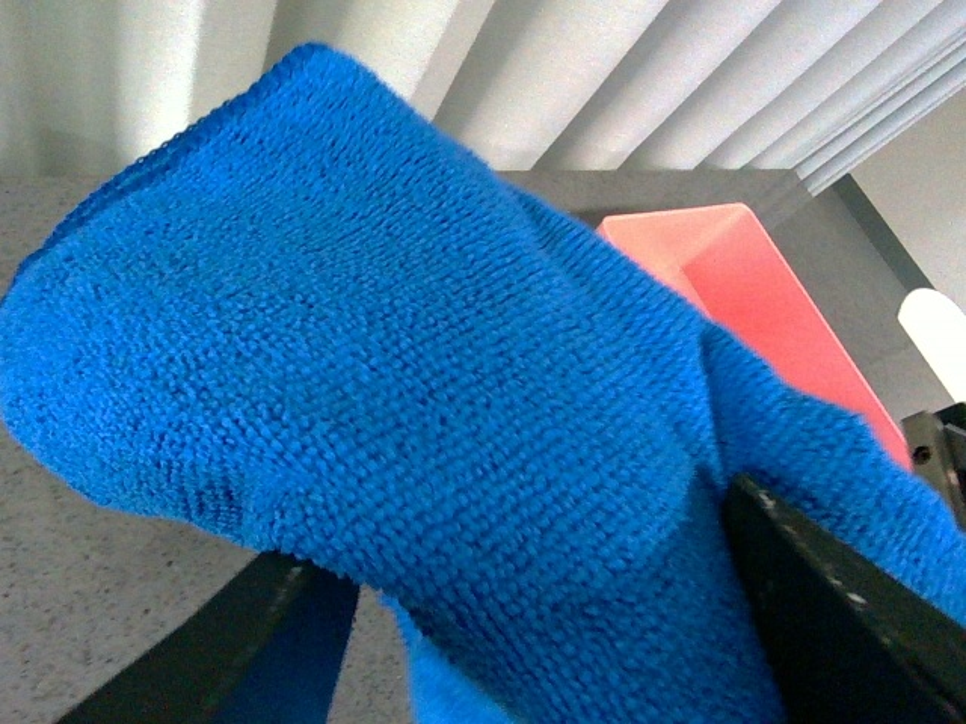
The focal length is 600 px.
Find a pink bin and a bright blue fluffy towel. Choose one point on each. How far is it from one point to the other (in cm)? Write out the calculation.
Pink bin: pixel (716, 255), depth ≈ 68.3 cm
Bright blue fluffy towel: pixel (307, 338), depth ≈ 8.7 cm
Difference across the image ≈ 31.7 cm
Depth difference = 68.3 - 8.7 = 59.6 cm
Total distance = √(difference across the image² + depth difference²) = √(31.7² + 59.6²) = 67.5 cm
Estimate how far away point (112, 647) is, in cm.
30.5
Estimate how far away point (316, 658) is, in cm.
8.2
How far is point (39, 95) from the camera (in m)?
0.382
